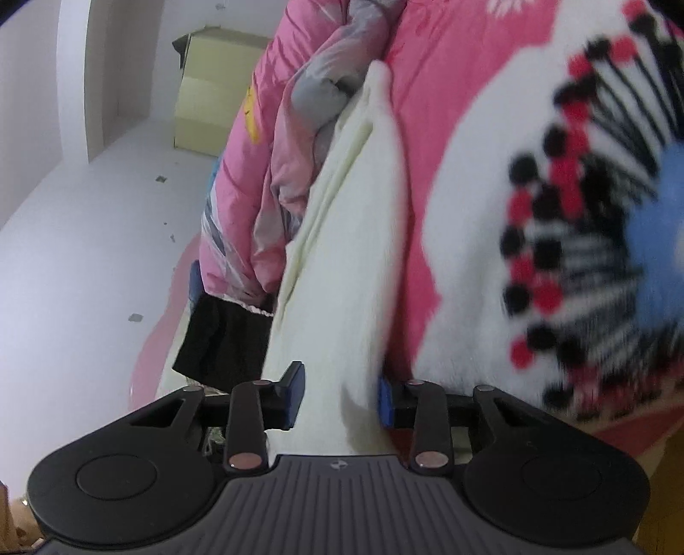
Which has the larger depth value, point (231,403) or point (87,392)? point (87,392)
Depth ordering question: point (436,220) in front of point (476,371) relative to the camera? Reply YES or NO. NO
What's the depth to point (228,102)? Measure in feet. No need to be exact. ~7 feet
Camera-to-point (172,262) range? Measure in feet. No need to be exact. ~6 feet
Need depth of point (174,167) from the camera. Measure in feet. No need to be exact. ~7 feet
How far is point (476,371) away from point (172,262)? Measure in feet. No need to be exact. ~7 feet
I'd like to know the distance between point (231,403) and point (87,392). Measure in feet. No need to be exact. ~6 feet
